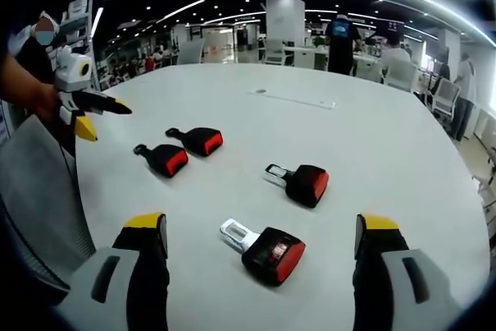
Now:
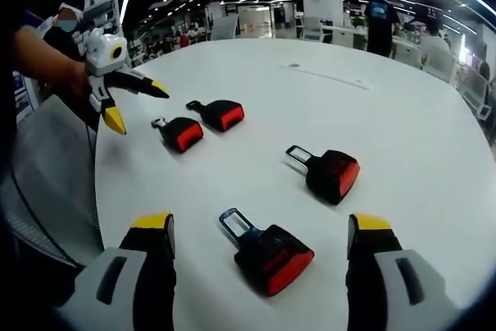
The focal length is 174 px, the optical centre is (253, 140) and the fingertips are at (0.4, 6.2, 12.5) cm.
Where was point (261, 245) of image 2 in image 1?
[261, 244]
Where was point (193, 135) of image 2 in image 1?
[179, 160]
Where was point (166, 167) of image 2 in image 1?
[156, 191]
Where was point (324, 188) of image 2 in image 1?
[301, 196]
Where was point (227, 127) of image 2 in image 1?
[209, 152]
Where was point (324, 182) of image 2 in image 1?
[301, 191]
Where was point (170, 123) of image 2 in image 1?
[154, 150]
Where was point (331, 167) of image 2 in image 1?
[305, 178]
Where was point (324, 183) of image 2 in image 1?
[301, 192]
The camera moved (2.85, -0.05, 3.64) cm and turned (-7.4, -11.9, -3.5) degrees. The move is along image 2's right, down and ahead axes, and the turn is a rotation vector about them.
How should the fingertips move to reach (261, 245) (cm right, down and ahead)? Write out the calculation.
Same point in image 1: (261, 244)
Lens distortion: noticeable, but triangulation still works here
With the camera's turn undone = (261, 244) rotated by (7.4, 11.9, 3.5) degrees = (291, 219)
Shift in x = 291 - 261 = 30 px
Pixels from centre = 291 - 253 = 38 px
Depth = (focal length * move right - pixels from centre * move ahead) / shift = (174 * 2.85 - 38 * 3.64) / 30 = (495.9 - 138.32) / 30 = 357.58 / 30 = 11.9 cm
Right of the camera ~ 0.6 cm
Down from the camera ~ 8.3 cm
Offset = (right, down, depth) - fingertips = (0.6, 8.3, 11.9) - (0.4, 6.2, 12.5) = (0.2, 2.1, -0.6) cm
Between the fingers? no
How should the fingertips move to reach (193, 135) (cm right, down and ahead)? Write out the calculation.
Same point in image 1: (179, 160)
Lens distortion: too large to triangulate
Estimated depth ~ 25.4 cm
Right of the camera ~ -9.3 cm
Down from the camera ~ -0.8 cm
Offset = (right, down, depth) - fingertips = (-9.3, -0.8, 25.4) - (0.4, 6.2, 12.5) = (-9.7, -7.0, 12.9) cm
Between the fingers? no
